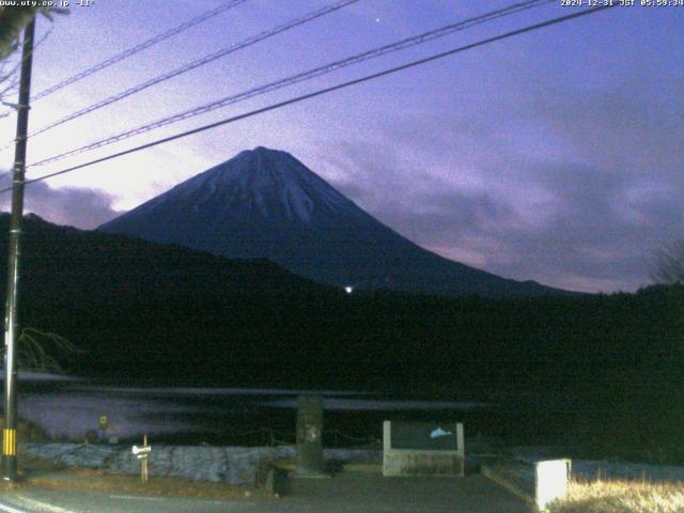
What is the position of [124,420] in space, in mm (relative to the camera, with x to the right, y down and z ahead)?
(-10878, 8205, 48250)

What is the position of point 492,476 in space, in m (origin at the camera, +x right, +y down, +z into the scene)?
(3.09, 4.52, 19.88)

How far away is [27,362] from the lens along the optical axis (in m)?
30.5

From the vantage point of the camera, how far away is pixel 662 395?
6944cm

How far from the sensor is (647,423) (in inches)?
2099

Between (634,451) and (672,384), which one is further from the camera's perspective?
(672,384)

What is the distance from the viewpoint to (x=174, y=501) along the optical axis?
1565 centimetres

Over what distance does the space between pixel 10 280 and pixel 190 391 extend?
55.1 meters

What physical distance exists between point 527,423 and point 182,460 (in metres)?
30.8

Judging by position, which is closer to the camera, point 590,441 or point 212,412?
point 590,441

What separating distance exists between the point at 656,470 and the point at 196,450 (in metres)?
13.1

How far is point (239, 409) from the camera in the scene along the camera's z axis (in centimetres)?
5631

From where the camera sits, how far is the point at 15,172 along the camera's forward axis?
712 inches

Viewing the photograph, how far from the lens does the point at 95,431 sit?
3353 centimetres

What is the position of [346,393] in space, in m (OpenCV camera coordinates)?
(0.37, 10.44, 73.31)

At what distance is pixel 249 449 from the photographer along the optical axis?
2872 cm

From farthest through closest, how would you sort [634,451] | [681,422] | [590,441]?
[681,422]
[590,441]
[634,451]

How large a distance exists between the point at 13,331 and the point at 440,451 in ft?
29.1

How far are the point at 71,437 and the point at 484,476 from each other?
20.8 m

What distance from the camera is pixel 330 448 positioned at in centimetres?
3247

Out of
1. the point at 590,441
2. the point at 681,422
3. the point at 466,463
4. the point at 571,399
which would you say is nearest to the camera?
the point at 466,463

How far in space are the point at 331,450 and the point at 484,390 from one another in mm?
53109
